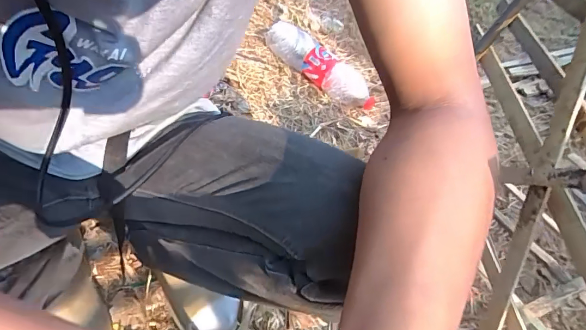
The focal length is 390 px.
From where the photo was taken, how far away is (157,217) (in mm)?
416

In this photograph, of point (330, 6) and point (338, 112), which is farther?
point (330, 6)

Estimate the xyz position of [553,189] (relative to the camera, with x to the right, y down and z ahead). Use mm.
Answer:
(244, 23, 364)

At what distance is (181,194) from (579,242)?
36.5 cm

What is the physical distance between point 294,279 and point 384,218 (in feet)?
0.396

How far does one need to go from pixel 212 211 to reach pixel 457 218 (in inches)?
9.03

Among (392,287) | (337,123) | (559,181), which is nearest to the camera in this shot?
(392,287)

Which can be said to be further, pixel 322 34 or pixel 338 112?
pixel 322 34

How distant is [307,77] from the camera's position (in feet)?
3.070

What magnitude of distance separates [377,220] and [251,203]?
5.53 inches

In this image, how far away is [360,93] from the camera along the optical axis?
2.989 ft

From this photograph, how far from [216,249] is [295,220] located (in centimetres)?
12.1

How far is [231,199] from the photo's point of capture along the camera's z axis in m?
0.339

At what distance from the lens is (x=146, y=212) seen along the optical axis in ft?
1.394

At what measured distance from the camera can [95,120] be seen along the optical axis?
1.031ft

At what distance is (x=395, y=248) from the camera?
184 mm

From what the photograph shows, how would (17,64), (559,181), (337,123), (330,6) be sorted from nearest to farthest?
(17,64), (559,181), (337,123), (330,6)

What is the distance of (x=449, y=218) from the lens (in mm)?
187

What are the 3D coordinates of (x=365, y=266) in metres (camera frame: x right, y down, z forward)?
(0.035, 0.049, 0.186)

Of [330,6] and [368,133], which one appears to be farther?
[330,6]

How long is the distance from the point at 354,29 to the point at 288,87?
0.420 meters

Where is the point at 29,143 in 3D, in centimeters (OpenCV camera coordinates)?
(-21.2, -1.7, 31.2)

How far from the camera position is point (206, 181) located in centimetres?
37.2
